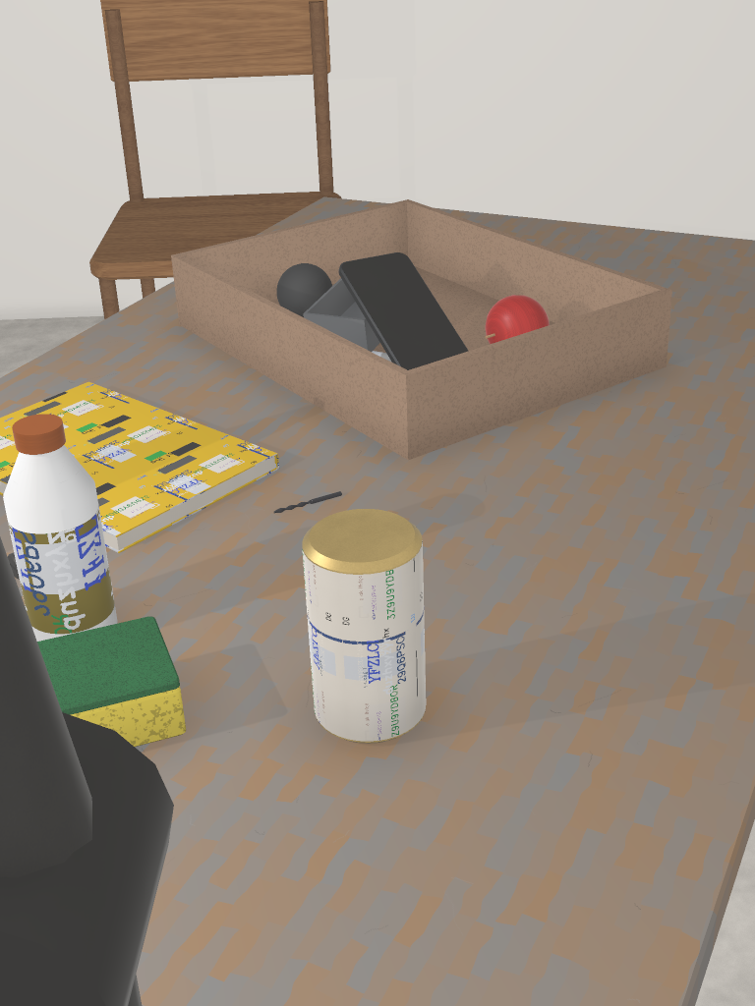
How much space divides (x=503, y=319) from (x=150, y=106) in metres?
2.124

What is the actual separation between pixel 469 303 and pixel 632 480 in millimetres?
414

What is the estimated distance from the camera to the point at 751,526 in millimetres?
928

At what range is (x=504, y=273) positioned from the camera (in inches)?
52.28

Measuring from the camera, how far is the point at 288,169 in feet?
10.218

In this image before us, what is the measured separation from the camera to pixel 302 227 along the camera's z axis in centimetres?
136.2

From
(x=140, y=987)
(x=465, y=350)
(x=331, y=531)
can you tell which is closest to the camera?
(x=140, y=987)

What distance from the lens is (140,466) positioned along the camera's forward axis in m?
1.015

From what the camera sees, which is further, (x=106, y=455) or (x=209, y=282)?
(x=209, y=282)

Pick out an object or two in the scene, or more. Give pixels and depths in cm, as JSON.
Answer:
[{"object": "phone", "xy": [401, 309], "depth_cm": 117.3}, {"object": "ball", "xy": [302, 287], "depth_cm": 128.0}]

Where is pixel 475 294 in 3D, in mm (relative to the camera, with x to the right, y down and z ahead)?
(105, -225, 1369)

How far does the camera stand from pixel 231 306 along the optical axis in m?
1.215

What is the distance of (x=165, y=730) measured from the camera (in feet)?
2.410

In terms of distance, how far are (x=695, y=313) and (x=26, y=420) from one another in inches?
30.24

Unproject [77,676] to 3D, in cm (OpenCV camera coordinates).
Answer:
(-17.2, 9.9, 72.9)

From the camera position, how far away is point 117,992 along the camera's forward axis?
14.81 inches

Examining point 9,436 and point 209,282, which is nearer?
point 9,436

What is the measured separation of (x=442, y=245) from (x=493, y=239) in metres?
0.089
